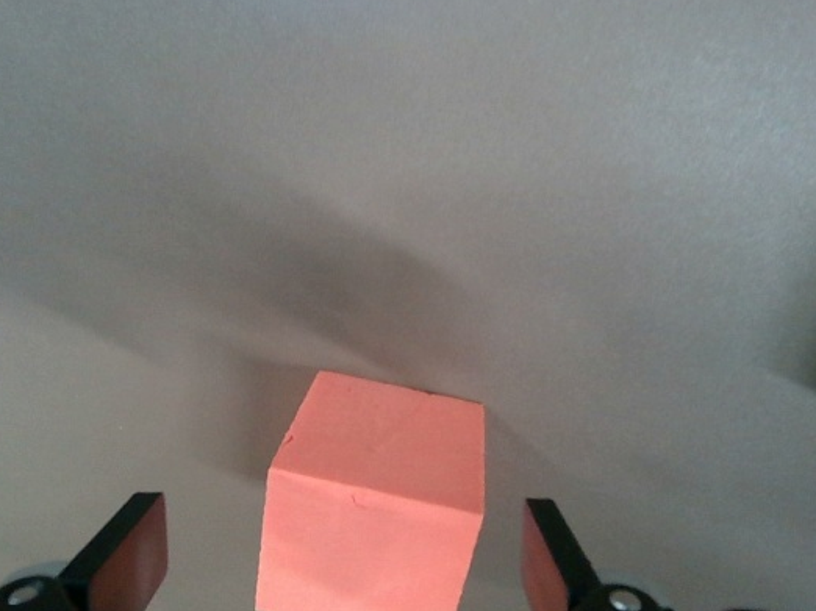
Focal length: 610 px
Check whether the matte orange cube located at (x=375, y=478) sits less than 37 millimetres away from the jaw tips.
yes

